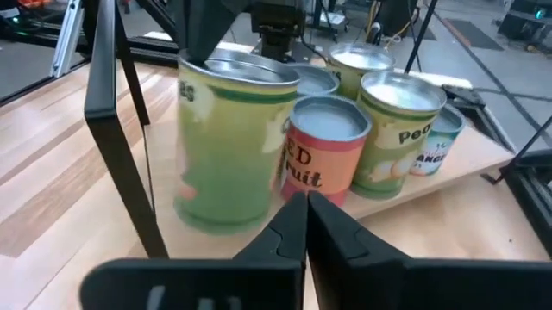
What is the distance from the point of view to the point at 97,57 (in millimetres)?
146

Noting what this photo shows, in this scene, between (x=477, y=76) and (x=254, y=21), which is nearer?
(x=254, y=21)

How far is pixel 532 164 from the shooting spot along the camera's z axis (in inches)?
14.27

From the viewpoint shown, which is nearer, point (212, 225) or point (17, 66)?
point (212, 225)

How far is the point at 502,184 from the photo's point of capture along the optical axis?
0.36 meters

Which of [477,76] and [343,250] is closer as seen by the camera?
[343,250]

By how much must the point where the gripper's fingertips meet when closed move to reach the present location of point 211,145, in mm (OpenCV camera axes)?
(-49, -25, 49)

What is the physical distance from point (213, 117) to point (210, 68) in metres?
0.04

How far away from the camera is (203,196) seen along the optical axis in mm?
179

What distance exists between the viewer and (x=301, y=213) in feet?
0.27

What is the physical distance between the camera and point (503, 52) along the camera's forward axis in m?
3.38

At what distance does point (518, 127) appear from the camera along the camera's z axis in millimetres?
2160

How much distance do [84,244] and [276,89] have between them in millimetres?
243

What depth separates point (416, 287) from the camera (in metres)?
0.04

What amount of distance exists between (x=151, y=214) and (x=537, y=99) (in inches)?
137.73

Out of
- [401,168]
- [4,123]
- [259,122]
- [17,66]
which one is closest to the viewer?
[259,122]

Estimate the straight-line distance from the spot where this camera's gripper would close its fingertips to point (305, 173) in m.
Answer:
0.11

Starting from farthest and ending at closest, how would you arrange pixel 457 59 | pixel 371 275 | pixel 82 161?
pixel 457 59, pixel 82 161, pixel 371 275

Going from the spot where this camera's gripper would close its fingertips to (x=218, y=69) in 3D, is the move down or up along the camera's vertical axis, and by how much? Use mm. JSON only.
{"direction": "up", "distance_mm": 72}

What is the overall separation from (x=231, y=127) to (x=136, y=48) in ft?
1.82

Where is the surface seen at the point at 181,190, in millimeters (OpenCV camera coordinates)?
(-65, 23, 185)

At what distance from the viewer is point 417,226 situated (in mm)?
303

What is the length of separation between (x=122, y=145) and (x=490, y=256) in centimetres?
34.0

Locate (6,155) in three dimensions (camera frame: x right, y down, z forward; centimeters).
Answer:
(-33.7, -0.1, 34.1)

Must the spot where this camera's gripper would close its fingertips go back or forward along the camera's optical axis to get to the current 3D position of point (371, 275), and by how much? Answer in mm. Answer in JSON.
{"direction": "back", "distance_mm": 60}

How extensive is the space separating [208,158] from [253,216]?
0.183ft

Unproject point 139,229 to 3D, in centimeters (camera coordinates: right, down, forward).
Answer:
(-7.6, 4.0, 15.1)
